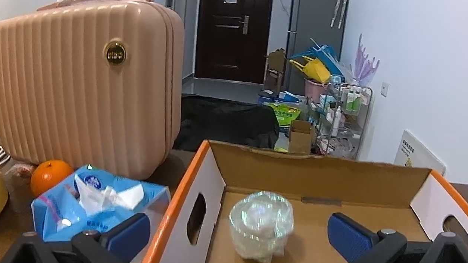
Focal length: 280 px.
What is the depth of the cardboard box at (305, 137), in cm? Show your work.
Physical size ≈ 19.6 cm
Edge pixels: (289, 136), (315, 138)
Size in pixels = √((315 - 289)² + (138 - 136)²) = 26 px
Distance from the camera = focal length × physical size / size in pixels = 280 × 19.6 / 26 = 211.1 cm
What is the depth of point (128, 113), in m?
0.303
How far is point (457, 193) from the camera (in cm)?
27.1
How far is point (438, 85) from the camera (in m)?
0.988
